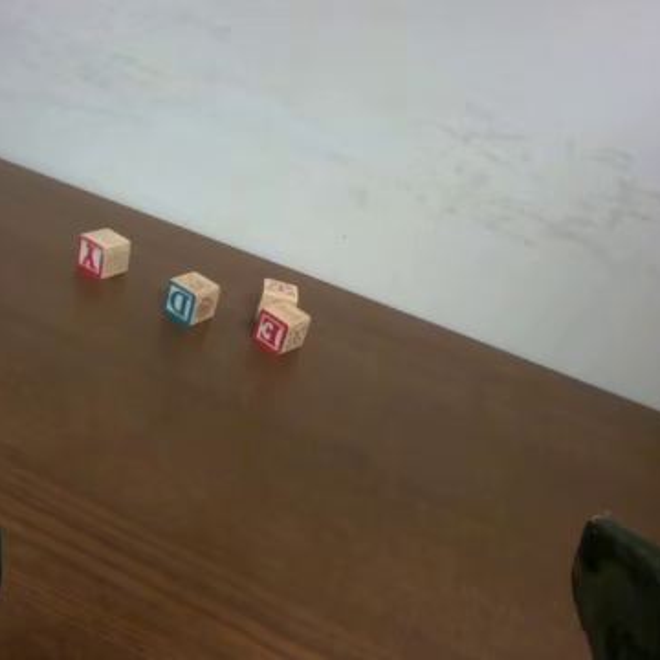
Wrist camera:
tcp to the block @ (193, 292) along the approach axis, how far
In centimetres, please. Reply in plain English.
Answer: Along the tool axis, the block @ (193, 292) sits beyond the tool tip by 36.5 cm.
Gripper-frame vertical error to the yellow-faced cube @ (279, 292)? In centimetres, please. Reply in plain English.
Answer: In the gripper frame, the vertical correction needed to align with the yellow-faced cube @ (279, 292) is 11.3 cm down.
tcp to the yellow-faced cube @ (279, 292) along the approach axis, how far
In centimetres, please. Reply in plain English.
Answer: Along the tool axis, the yellow-faced cube @ (279, 292) sits beyond the tool tip by 40.5 cm.
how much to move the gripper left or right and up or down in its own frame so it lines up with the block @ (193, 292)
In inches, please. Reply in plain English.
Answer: The sideways and vertical offset from the gripper's axis to the block @ (193, 292) is 2.9 in left and 3.8 in down.
